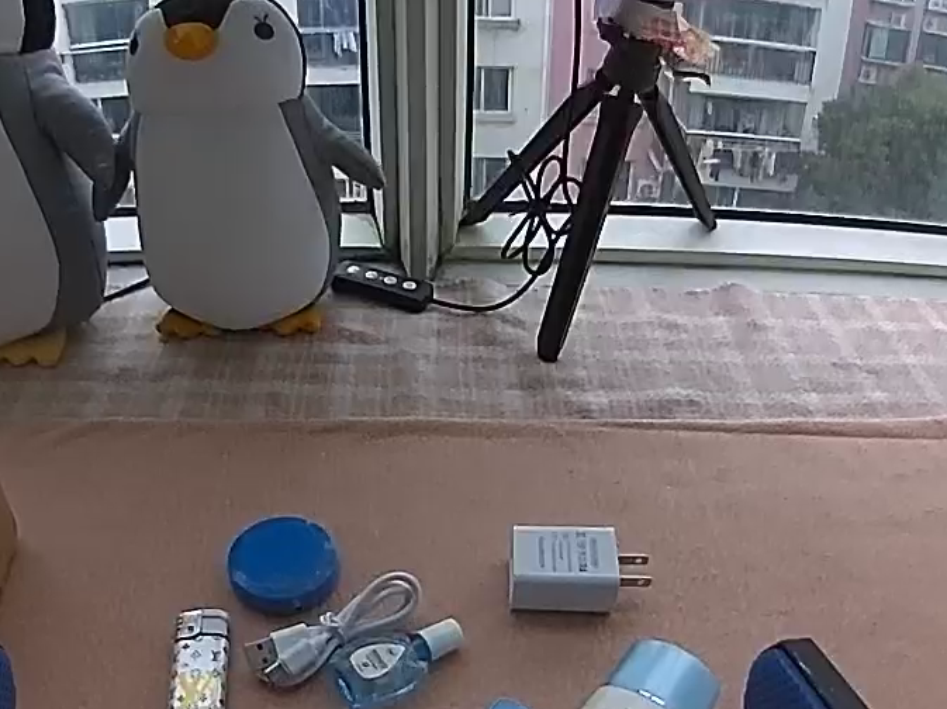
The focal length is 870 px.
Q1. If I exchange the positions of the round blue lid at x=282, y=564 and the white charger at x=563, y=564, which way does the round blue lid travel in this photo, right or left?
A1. right

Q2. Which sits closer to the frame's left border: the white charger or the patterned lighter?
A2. the patterned lighter

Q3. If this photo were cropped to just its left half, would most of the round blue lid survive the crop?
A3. yes

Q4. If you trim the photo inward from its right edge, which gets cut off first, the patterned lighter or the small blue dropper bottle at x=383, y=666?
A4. the small blue dropper bottle

